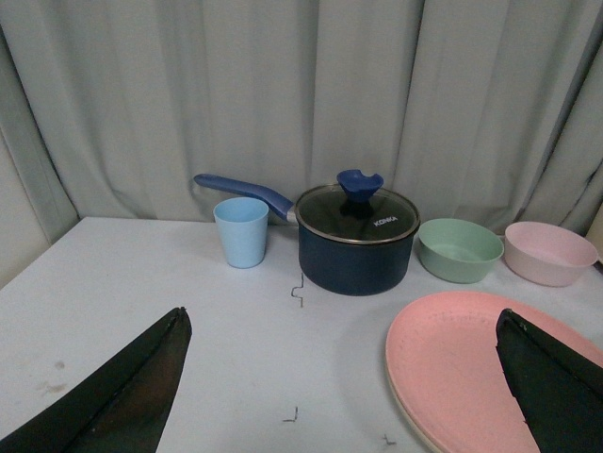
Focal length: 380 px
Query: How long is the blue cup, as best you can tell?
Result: 10.2 cm
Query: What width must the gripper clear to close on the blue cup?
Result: 6.5 cm
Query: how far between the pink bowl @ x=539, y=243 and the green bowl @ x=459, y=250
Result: 13.0 cm
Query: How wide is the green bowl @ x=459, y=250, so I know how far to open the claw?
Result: 11.6 cm
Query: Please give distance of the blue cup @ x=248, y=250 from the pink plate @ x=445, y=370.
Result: 29.1 cm
